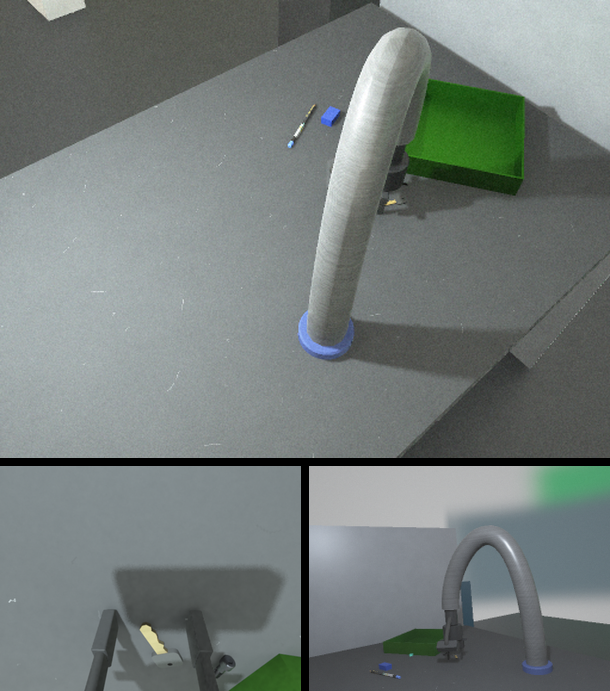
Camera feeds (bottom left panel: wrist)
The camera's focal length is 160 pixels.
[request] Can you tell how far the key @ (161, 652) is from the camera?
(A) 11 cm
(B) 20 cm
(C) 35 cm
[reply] (A)
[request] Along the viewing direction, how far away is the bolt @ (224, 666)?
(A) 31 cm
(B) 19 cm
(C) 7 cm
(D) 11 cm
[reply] (D)
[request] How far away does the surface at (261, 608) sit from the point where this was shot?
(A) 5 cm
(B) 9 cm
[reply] (B)
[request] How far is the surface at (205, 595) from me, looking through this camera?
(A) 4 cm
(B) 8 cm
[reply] (B)
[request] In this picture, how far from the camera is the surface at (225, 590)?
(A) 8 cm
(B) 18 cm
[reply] (A)
